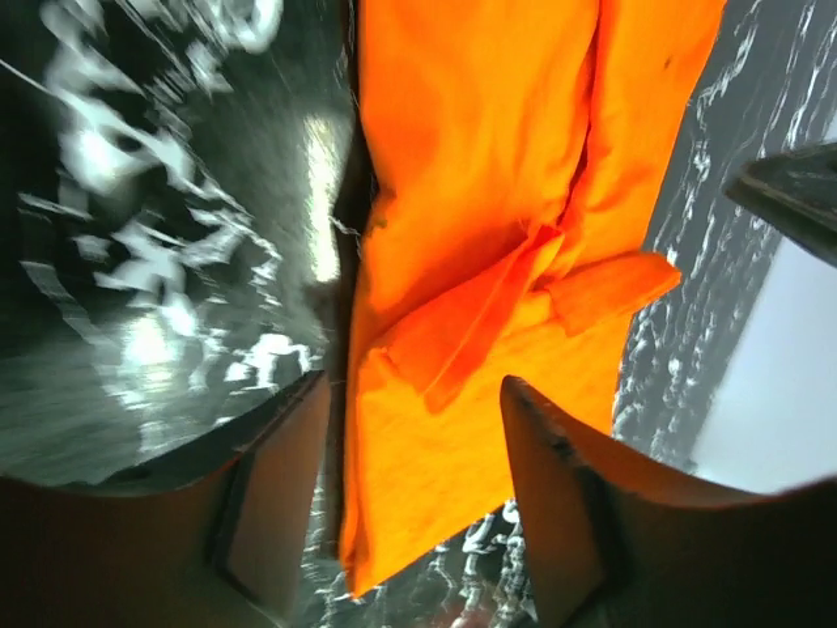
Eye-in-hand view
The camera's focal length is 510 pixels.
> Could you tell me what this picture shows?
A bright orange cloth with a few folds lies on a dark, white-veined surface, with two dark gripper fingers reaching in from the bottom edge.
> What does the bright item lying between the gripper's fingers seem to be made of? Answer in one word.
Fabric
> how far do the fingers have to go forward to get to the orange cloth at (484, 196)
~3.3 inches
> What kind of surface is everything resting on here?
A dark, shiny surface with white marble-like veins
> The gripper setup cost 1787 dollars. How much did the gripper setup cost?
The gripper setup cost 1787 dollars.
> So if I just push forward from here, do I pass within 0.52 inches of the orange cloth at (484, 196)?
No
